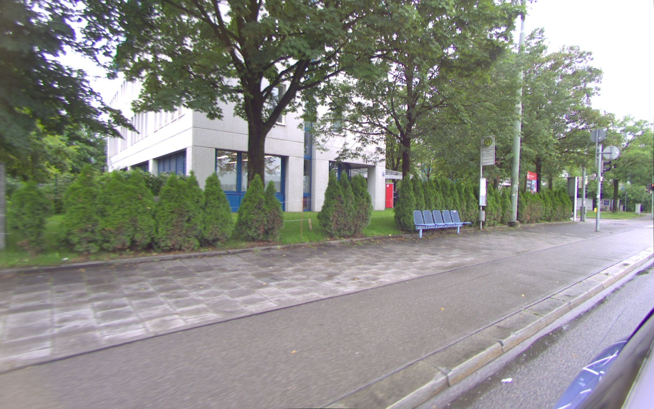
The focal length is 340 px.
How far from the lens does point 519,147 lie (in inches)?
665

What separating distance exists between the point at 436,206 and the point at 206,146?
10016mm

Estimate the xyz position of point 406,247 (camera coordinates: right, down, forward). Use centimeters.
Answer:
(205, 111, 824)

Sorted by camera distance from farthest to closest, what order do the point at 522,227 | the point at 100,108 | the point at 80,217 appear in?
the point at 522,227 > the point at 100,108 > the point at 80,217

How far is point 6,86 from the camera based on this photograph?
5.78 m

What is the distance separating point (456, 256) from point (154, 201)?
6235 millimetres

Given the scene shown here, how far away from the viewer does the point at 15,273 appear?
4678 mm

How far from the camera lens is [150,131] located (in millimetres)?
20728

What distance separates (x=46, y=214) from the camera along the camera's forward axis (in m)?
5.22

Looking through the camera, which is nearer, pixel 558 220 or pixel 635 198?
pixel 558 220

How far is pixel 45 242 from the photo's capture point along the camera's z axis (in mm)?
5242

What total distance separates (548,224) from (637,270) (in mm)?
9719

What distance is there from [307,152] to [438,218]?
32.1 ft

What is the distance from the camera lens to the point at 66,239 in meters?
5.37

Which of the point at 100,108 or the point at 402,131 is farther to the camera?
the point at 402,131

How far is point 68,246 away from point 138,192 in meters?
1.32

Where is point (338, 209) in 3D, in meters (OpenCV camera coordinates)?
(0.40, 0.21, 8.43)

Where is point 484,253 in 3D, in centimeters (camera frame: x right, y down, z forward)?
(387, 122, 807)

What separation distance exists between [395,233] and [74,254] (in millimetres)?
7593

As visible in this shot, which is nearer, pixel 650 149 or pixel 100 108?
pixel 100 108

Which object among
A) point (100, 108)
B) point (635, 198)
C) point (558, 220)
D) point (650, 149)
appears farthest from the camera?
point (635, 198)

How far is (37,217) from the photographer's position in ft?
16.5

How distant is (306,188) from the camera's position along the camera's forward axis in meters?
18.9
